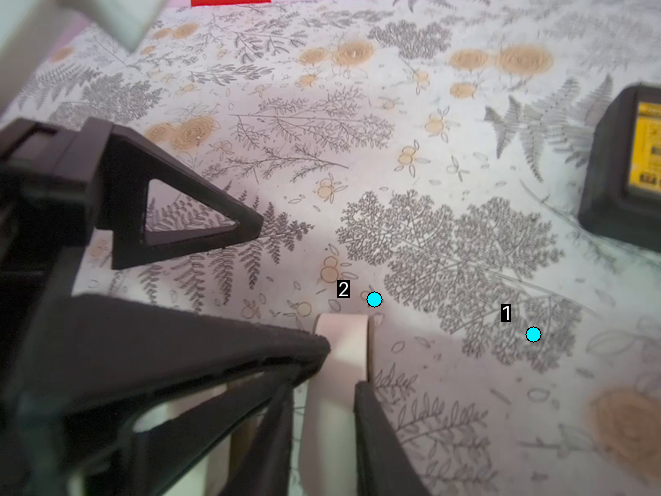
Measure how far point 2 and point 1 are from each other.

Approximately 3.0 in

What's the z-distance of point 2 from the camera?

Approximately 6.1 in

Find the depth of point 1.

Approximately 5.3 in

